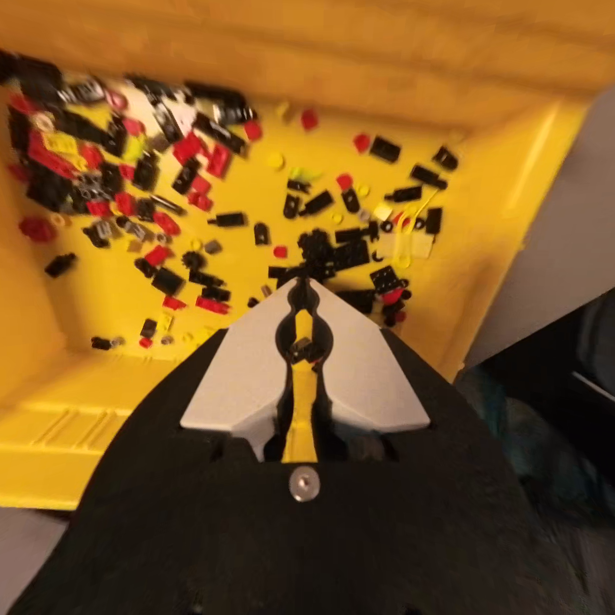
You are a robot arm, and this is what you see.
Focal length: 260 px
Input: What depth does the camera see the spot at 410,518 at? Round it.
Output: Approximately 5cm.
Input: Please identify which of the spot at 152,406 and the yellow bin at 100,382 is nearest the camera.
Output: The spot at 152,406.
Input: How far away from the viewer does the dark-clothed person at 549,449 sit? Round it.
Output: Approximately 63cm.
Input: Can you see whether the spot at 575,500 or the spot at 99,540 is farther from the camera?
Output: The spot at 575,500.
Input: Can you measure the yellow bin at 100,382 to the dark-clothed person at 549,449? Round it.
Output: Approximately 92cm.
Input: Compute the depth of the spot at 573,158 in camera coordinates. Round it.
Output: Approximately 15cm.
Input: Could you work out the distance between the spot at 573,158 and the spot at 410,518? Round it.
Output: Approximately 22cm.
